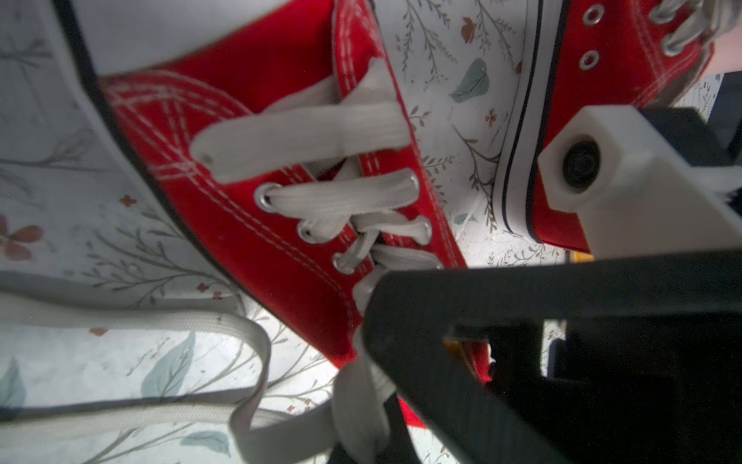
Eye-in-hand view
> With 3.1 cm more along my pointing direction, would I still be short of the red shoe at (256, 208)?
No
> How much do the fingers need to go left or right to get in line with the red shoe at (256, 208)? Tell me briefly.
4 cm left, approximately.
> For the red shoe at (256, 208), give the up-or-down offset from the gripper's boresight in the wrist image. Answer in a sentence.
Jog 6 cm up.
